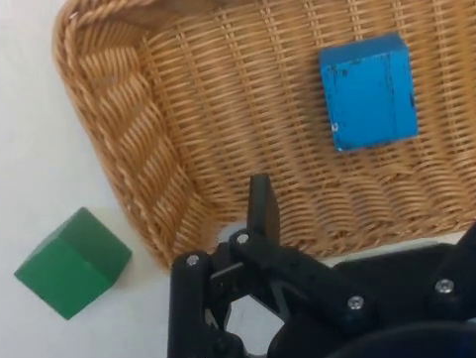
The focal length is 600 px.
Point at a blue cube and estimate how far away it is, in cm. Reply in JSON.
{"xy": [367, 91], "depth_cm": 34.2}
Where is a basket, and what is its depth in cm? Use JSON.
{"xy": [124, 119], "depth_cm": 37.4}
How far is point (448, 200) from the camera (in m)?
0.39
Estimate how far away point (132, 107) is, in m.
0.38
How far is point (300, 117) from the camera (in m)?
0.40
